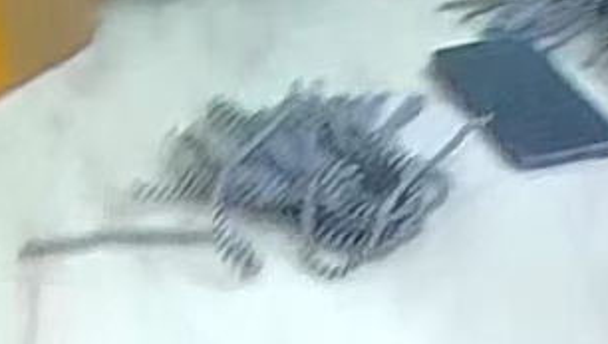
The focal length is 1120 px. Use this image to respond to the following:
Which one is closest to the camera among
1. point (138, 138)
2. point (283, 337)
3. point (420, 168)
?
point (283, 337)

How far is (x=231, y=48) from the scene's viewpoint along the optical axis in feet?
2.607

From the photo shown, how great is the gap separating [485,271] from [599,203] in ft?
0.287

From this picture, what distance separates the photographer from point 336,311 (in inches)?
21.13

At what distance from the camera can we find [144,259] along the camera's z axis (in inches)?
22.70

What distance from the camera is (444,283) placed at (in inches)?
21.54

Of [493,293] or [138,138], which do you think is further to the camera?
[138,138]

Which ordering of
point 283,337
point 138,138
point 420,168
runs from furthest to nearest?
point 138,138 → point 420,168 → point 283,337

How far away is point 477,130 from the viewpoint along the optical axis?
2.065 feet

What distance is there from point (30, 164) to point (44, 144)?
1.7 centimetres

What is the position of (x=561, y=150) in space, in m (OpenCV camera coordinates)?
(0.149, -0.013, 0.640)

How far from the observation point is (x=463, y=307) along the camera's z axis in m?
0.539

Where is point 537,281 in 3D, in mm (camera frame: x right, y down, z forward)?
(116, 54, 549)

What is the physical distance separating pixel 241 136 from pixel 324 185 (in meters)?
0.073

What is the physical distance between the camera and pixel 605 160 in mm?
633

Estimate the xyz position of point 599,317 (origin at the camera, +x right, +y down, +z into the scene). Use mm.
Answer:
(143, 70, 532)

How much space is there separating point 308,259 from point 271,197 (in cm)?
5.3

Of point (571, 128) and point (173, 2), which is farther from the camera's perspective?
point (173, 2)

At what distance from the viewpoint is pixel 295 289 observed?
1.794 feet

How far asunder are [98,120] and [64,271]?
141 mm

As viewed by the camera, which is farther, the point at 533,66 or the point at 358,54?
the point at 358,54

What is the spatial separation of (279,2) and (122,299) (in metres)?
0.361

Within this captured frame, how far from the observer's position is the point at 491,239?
569 millimetres
